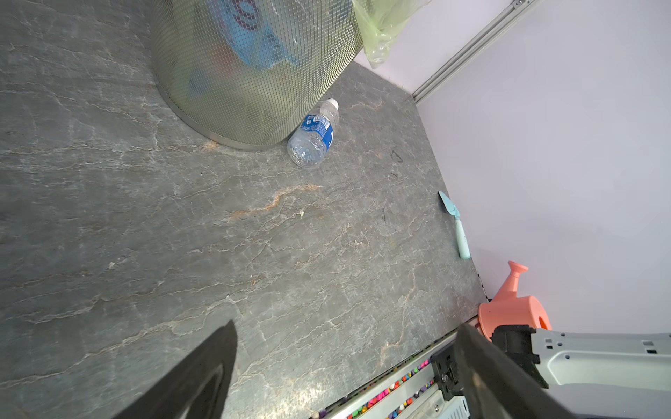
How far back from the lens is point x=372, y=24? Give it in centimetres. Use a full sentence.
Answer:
The distance between the lens and point x=372, y=24 is 21.7 cm.
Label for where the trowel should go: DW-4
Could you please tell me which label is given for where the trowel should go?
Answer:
DW-4
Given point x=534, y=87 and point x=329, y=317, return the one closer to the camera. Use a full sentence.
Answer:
Between point x=534, y=87 and point x=329, y=317, the one more in the foreground is point x=329, y=317.
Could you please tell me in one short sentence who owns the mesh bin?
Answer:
I'm afraid the photo can't tell me who owns the mesh bin.
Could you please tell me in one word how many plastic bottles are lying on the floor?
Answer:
One
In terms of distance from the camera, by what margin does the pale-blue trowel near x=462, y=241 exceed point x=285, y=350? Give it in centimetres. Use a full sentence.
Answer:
Taking point x=285, y=350 as the reference, the pale-blue trowel near x=462, y=241 is farther away by 35.7 cm.
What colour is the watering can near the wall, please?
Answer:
Coral or orange-pink
